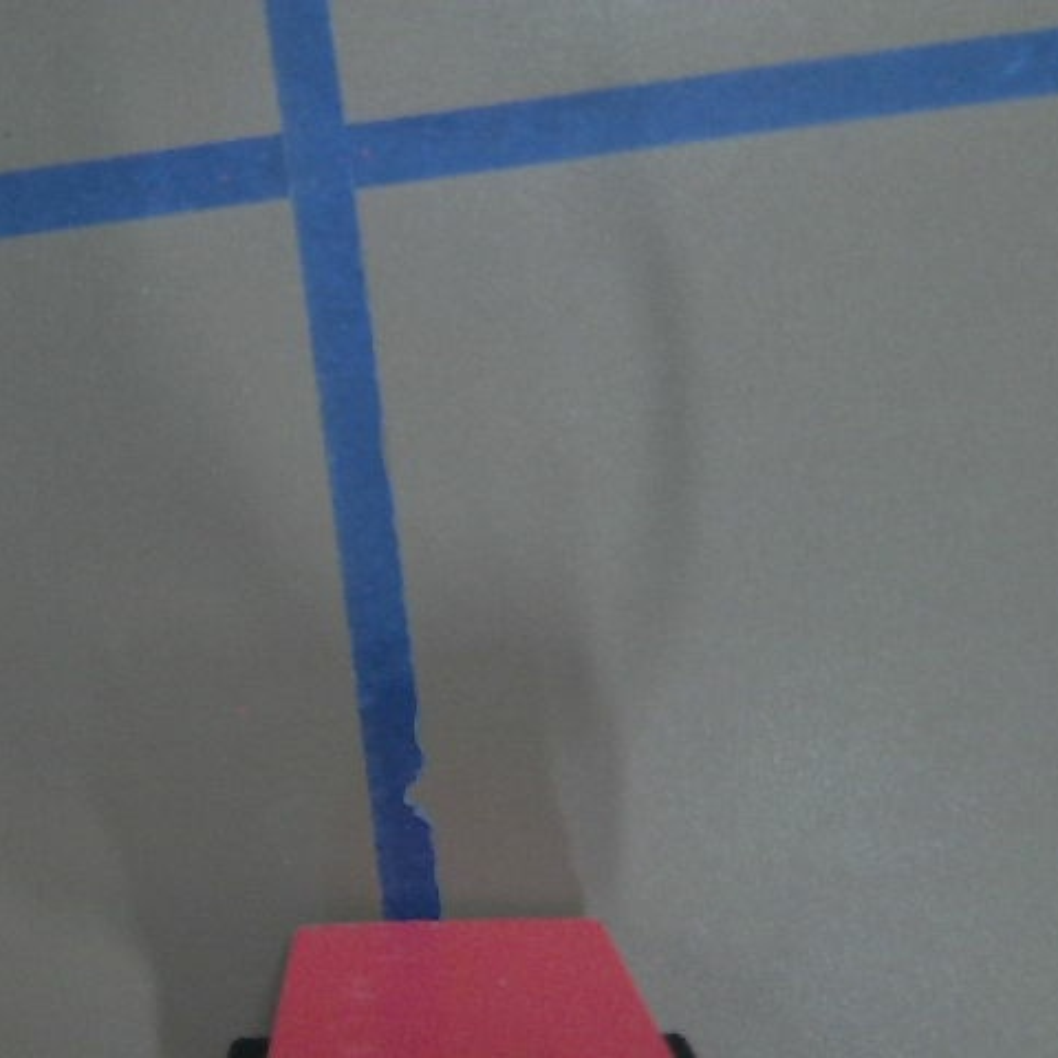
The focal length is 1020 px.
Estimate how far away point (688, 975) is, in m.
0.18
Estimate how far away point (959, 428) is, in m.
0.17
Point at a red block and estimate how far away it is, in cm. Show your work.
Location: (497, 986)
Edges: (285, 988), (635, 988)
Apparent span = 635 − 285 = 350 px
Actual span ≈ 5.0 cm
Depth = focal length × actual span ÷ apparent span = 1020 × 5.0 ÷ 350 = 14.6 cm
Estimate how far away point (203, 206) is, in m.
0.17
